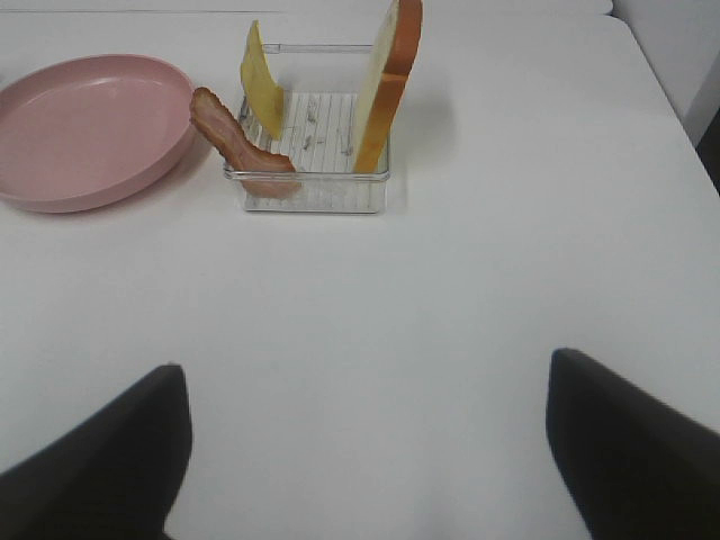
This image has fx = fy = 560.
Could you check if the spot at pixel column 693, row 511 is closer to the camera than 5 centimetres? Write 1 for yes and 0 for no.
0
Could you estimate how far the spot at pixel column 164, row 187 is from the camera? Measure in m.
Looking through the camera, the spot at pixel column 164, row 187 is about 0.501 metres away.
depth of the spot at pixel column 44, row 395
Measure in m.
The camera is separated from the spot at pixel column 44, row 395 by 0.376 metres.
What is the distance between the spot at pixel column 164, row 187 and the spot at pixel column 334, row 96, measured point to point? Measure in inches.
A straight line from the spot at pixel column 164, row 187 to the spot at pixel column 334, row 96 would be 7.7 inches long.
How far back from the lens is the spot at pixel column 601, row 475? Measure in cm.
The distance between the lens and the spot at pixel column 601, row 475 is 9.9 centimetres.
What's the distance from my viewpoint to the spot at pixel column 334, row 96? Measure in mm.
The distance between the lens and the spot at pixel column 334, row 96 is 581 millimetres.
